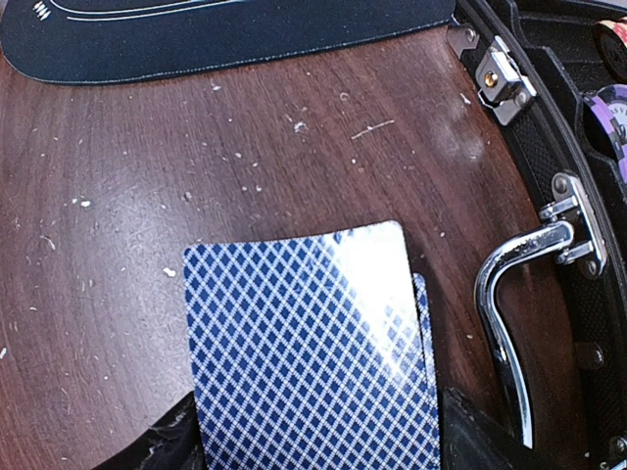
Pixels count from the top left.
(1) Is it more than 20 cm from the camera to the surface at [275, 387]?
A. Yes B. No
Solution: B.
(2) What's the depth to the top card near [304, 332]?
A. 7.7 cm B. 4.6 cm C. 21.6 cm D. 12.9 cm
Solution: A.
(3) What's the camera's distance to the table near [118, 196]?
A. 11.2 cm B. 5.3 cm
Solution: A.
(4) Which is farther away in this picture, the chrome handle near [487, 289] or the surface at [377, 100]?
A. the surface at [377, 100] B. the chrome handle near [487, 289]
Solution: A.
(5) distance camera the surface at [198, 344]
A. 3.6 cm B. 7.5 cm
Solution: B.
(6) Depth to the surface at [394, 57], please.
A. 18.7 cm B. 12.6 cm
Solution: B.
